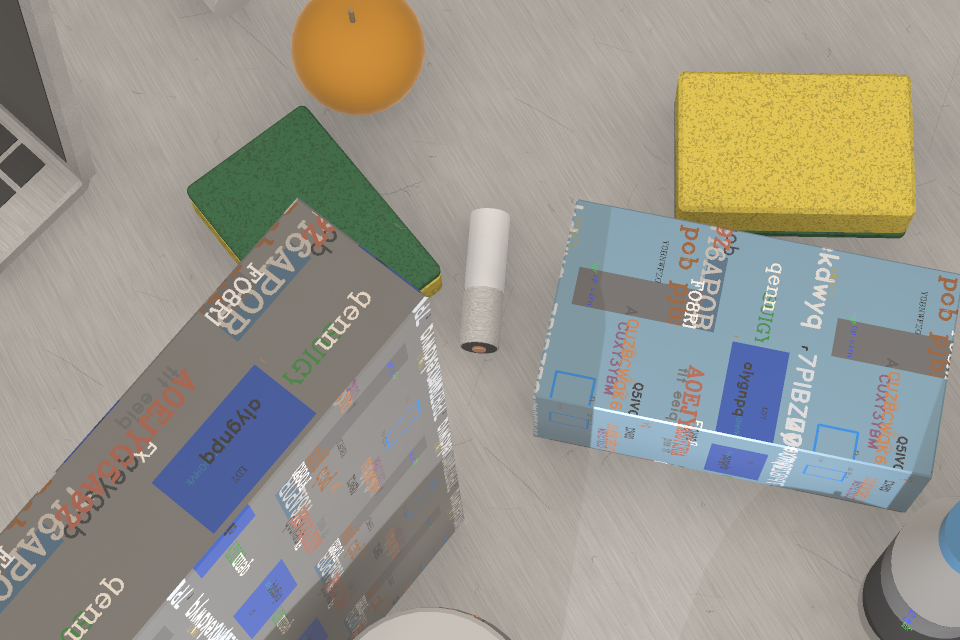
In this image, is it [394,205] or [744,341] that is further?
[394,205]

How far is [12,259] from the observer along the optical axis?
0.96 meters

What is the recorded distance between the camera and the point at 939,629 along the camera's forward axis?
818 mm

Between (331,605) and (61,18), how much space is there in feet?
1.19

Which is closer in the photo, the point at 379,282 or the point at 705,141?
the point at 379,282

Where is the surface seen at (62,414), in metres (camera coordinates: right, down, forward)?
(-0.191, 0.043, 0.943)

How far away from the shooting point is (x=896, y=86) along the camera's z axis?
946 mm

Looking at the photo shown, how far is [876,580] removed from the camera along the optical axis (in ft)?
2.80

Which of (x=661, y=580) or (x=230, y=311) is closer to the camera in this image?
(x=230, y=311)

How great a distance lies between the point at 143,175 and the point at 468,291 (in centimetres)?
16.9

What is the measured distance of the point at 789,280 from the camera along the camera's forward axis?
88.2 cm

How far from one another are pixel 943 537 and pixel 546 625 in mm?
210

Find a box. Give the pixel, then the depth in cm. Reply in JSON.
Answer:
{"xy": [747, 356], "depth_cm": 87.2}

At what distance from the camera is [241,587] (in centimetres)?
65.9

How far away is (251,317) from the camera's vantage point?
24.53 inches

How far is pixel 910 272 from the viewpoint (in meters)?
0.88

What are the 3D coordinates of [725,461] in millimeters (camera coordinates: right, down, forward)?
(107, 62, 901)

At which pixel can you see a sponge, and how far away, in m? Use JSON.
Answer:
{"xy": [795, 153], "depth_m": 0.937}

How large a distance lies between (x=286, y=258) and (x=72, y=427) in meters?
0.34
